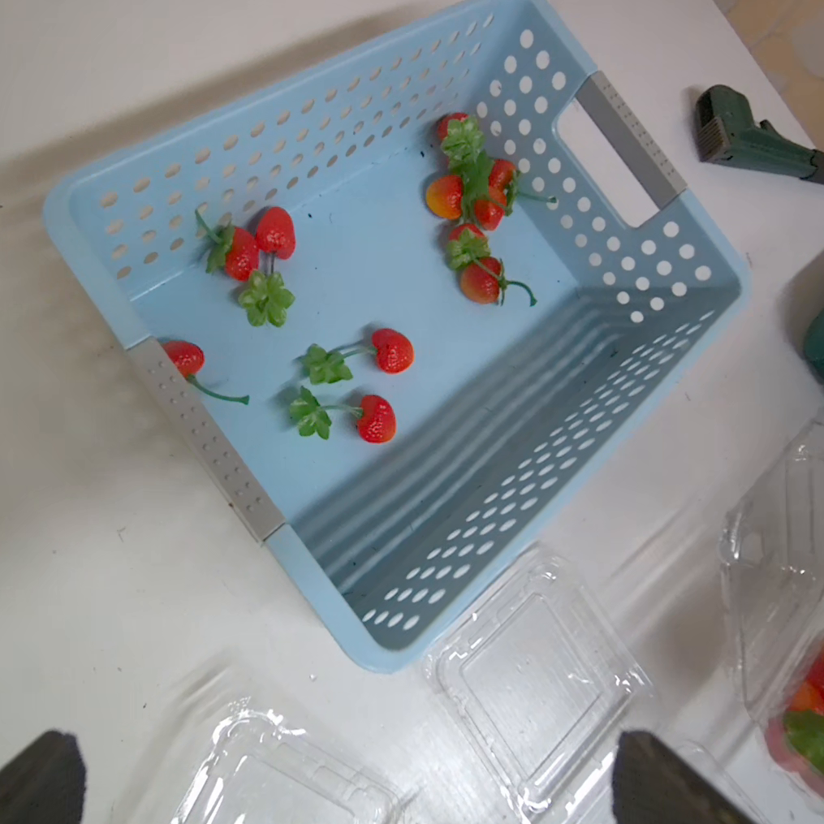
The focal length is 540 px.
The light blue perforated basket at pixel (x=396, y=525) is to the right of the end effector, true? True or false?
true
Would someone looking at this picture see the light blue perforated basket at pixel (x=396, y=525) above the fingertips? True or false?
True.
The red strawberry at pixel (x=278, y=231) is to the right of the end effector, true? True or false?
false
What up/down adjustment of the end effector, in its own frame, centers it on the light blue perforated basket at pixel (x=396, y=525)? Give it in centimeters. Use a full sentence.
The TCP, moving up or down in the gripper's frame to center on the light blue perforated basket at pixel (x=396, y=525), needs to go 7.8 centimeters down.
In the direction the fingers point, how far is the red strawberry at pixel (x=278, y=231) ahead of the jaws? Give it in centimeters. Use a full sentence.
The forward offset of the red strawberry at pixel (x=278, y=231) from the gripper's fingertips along the gripper's axis is 25.3 centimeters.
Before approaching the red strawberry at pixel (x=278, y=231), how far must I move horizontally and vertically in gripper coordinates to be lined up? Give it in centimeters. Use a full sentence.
The alignment correction needed for the red strawberry at pixel (x=278, y=231) in the tool frame is 3.9 centimeters left and 5.3 centimeters up.
